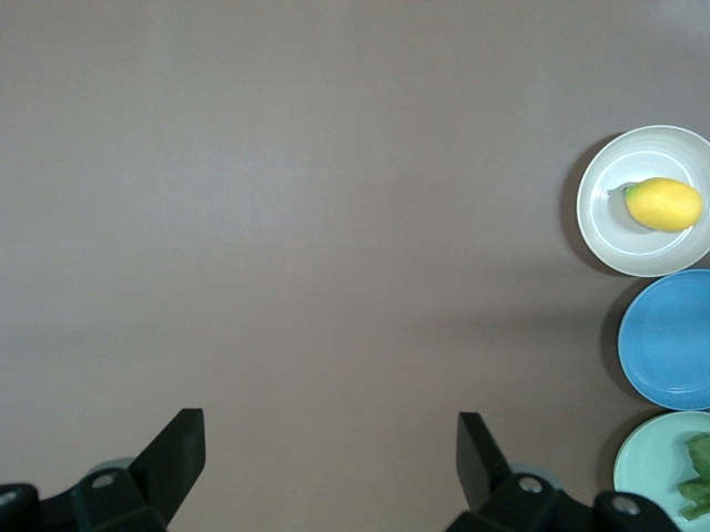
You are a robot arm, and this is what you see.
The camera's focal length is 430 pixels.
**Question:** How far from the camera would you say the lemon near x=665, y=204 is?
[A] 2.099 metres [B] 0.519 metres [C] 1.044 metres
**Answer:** B

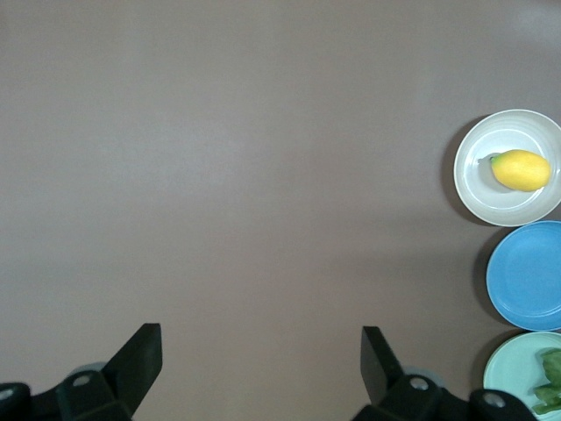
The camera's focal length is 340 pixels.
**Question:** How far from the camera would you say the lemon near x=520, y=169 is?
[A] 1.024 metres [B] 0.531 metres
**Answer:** B

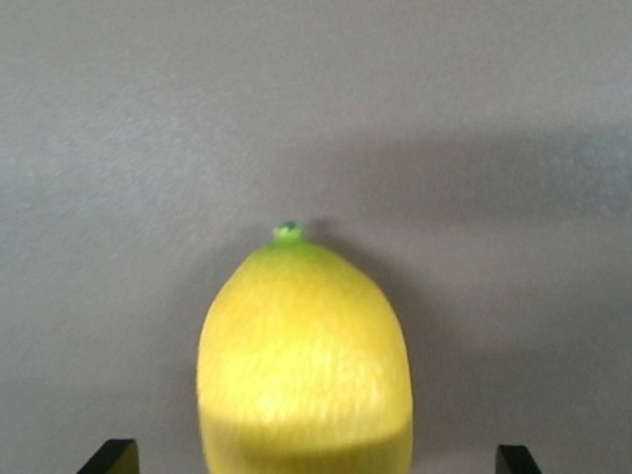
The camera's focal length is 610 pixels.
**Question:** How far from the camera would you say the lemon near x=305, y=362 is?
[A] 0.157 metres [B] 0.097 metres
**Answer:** A

